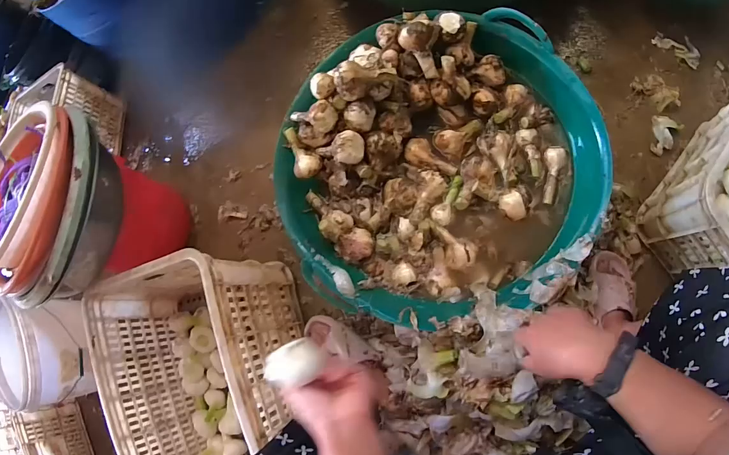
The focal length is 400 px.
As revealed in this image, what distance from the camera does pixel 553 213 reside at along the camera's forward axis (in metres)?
0.622

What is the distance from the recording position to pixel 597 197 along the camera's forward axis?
54.9 cm

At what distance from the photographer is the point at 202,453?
30.35 inches

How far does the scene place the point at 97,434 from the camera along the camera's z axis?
0.997m

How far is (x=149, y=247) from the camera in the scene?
2.388ft

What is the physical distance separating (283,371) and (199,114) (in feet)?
2.624

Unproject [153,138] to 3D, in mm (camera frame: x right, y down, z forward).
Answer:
(-603, -247, 991)

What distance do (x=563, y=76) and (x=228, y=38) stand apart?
34.16 inches

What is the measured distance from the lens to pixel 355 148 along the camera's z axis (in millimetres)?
621

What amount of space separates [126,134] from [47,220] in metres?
0.707

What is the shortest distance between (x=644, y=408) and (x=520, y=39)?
1.952ft

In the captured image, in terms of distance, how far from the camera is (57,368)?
0.698 metres

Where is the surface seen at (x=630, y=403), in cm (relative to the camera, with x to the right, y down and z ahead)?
(25.6, 17.5, 28.9)

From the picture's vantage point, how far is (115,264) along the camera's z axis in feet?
2.365

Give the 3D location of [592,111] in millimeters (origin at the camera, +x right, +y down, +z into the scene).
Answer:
(374, -185, 547)

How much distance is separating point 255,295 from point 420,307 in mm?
282

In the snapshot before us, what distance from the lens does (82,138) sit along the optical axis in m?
0.513
